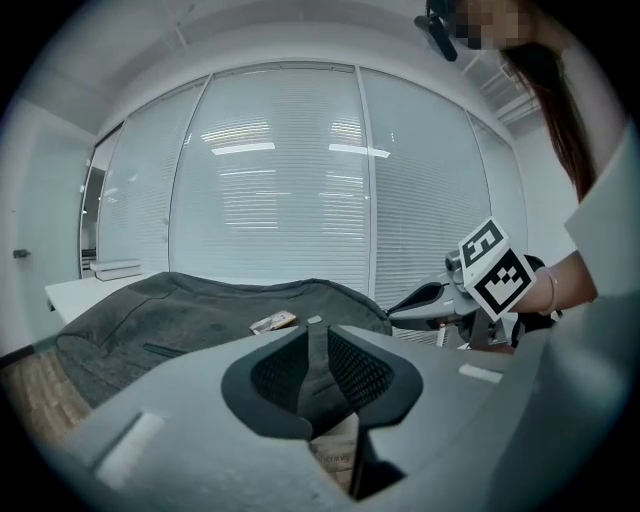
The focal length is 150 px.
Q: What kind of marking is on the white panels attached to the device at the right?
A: Black-and-white square marker patterns
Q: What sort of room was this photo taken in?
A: It is an indoor office-like room with large glass panels and blinds.
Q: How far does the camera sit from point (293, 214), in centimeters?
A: 70.3
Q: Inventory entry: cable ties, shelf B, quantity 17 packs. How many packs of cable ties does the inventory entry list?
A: The entry lists 17 packs of cable ties.
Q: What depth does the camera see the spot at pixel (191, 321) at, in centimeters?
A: 16.6
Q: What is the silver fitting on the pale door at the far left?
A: A door handle
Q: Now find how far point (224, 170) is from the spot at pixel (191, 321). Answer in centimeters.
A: 78.7
